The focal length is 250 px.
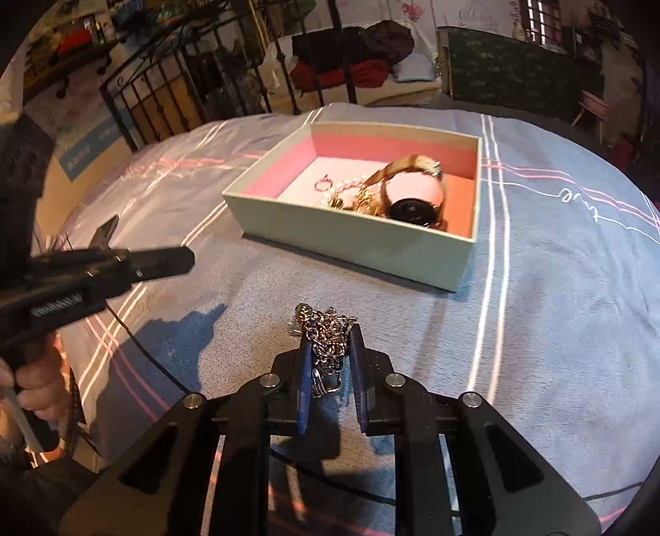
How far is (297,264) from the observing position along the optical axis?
0.197m

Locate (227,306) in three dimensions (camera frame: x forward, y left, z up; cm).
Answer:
(18.2, 7.8, -3.1)

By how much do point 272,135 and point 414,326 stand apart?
1.420ft

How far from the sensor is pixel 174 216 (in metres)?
0.319

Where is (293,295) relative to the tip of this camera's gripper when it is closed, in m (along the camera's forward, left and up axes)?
(0.049, 0.027, 0.016)

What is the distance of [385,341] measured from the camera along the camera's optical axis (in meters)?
0.145

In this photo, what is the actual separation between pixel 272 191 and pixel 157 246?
172 mm

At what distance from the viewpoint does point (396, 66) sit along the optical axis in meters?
1.145

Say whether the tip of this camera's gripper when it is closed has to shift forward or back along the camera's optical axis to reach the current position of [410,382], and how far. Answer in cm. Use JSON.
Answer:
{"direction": "back", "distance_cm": 5.2}

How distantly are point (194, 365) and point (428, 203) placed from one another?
224 mm

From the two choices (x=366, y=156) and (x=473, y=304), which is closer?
(x=473, y=304)

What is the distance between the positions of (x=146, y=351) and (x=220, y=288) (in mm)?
89

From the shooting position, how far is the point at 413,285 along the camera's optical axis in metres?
0.166

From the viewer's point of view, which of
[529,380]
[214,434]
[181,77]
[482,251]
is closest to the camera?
[214,434]

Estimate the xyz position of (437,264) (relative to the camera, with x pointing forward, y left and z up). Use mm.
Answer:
(144, -66, 1)

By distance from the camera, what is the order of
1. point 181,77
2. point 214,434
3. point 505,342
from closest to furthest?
point 214,434 → point 505,342 → point 181,77

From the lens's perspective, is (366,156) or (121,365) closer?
(121,365)

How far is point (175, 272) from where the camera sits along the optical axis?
137mm

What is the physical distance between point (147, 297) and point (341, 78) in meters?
1.493

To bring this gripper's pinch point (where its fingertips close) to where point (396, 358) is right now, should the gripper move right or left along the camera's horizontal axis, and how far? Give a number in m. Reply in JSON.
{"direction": "right", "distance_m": 0.038}

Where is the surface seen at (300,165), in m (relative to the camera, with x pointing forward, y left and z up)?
(0.284, 0.035, 0.120)

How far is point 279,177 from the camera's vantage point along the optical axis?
0.854 feet

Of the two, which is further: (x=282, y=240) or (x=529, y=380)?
(x=282, y=240)

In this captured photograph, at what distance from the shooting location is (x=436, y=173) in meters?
0.157

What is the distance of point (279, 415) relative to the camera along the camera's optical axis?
6.7 centimetres

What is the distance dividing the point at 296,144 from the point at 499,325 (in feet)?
0.879

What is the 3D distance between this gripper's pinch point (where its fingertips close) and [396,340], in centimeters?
4.3
